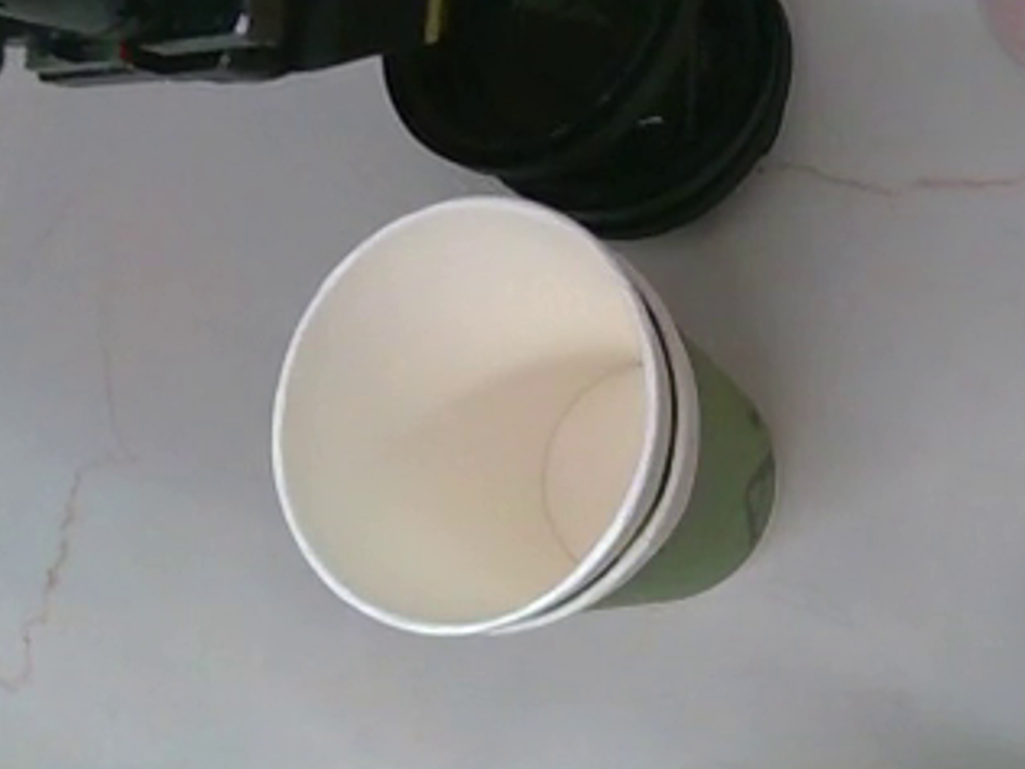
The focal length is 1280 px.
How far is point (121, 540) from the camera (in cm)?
46.1
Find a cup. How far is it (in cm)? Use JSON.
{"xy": [497, 420], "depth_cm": 33.7}
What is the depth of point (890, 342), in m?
0.340
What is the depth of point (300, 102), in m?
0.455
